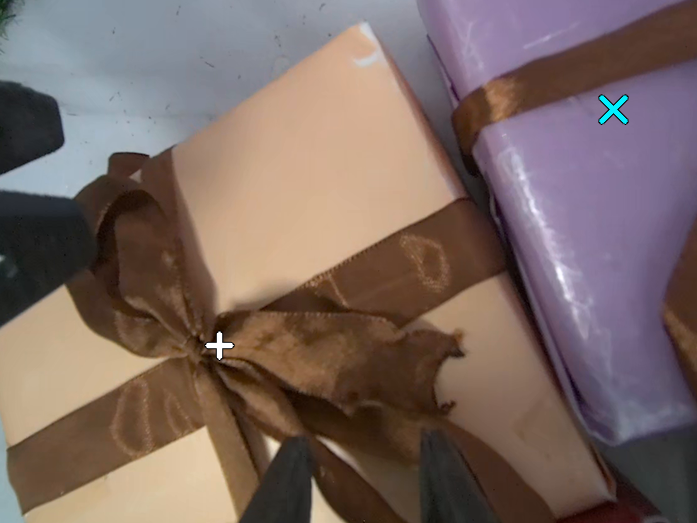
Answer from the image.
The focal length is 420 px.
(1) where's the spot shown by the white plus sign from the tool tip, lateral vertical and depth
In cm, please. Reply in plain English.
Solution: 3.9 centimetres to the left, 0.7 centimetres up and 2.6 centimetres forward to reach the spot shown by the white plus sign.
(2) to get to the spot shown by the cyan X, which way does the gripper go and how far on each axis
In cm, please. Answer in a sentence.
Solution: Move 5.2 centimetres to the right, 6.7 centimetres up and 2.6 centimetres forward.
